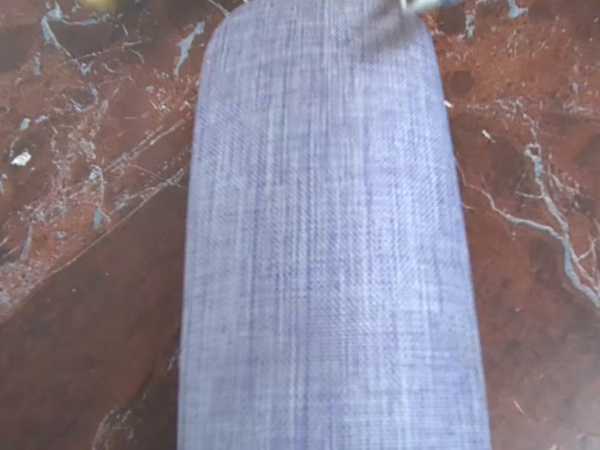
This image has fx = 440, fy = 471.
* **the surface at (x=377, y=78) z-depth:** 89 millimetres.
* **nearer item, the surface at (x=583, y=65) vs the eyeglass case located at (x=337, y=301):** The eyeglass case located at (x=337, y=301).
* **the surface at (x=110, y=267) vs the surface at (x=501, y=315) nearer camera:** The surface at (x=501, y=315).
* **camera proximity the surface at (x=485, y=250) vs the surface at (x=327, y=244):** The surface at (x=327, y=244).
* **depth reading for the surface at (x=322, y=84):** 87 millimetres.
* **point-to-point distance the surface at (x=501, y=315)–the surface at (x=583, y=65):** 83 millimetres.
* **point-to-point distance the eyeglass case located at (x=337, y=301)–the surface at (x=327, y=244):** 10 millimetres.
